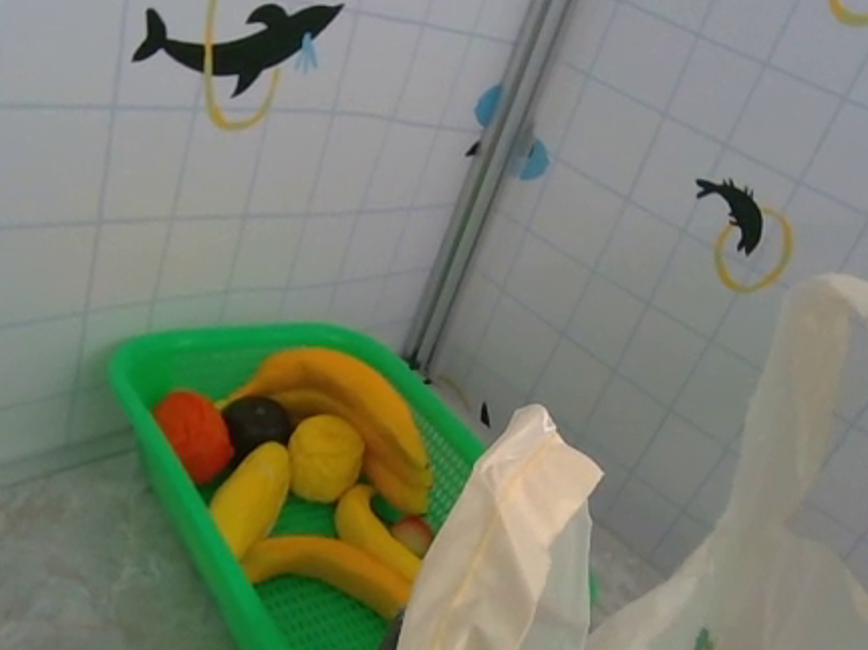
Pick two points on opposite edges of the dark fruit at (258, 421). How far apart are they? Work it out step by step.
Physical size: about 4.9 cm
Edges: (230, 433), (284, 412)
Apparent size = sqrt((284 - 230)^2 + (433 - 412)^2) = 58 px
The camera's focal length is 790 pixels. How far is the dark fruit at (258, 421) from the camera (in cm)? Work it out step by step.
Depth = focal length * physical size / apparent size = 790 * 4.9 / 58 = 66.7 cm
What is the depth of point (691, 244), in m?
0.77
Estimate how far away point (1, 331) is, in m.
0.57
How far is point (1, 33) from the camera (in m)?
0.46
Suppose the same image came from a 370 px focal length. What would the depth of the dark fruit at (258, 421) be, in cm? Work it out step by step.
Depth = focal length * physical size / apparent size = 370 * 4.9 / 58 = 31.3 cm
